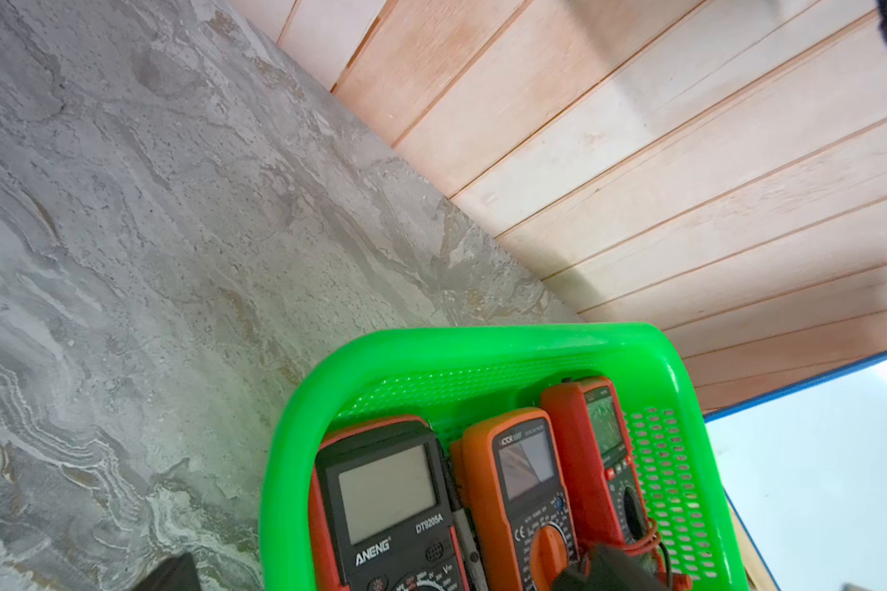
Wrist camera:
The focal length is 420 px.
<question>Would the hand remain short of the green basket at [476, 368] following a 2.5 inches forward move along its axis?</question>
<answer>Yes.</answer>
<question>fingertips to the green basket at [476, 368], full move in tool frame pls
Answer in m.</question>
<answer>0.044 metres to the right, then 0.029 metres down, then 0.128 metres forward.</answer>
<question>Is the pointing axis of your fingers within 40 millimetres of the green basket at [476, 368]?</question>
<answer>No.</answer>
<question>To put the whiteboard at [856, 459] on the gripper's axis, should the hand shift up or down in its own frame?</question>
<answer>Down.</answer>
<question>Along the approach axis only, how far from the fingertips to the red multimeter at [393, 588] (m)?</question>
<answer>0.071 metres.</answer>
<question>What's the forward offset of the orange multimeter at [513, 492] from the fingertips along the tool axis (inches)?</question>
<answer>5.2 inches.</answer>
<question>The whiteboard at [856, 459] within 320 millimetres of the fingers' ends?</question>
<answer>No.</answer>
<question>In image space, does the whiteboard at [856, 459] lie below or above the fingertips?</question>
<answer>Above.</answer>
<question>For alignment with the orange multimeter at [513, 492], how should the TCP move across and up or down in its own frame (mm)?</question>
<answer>76 millimetres to the right, then 117 millimetres down.</answer>
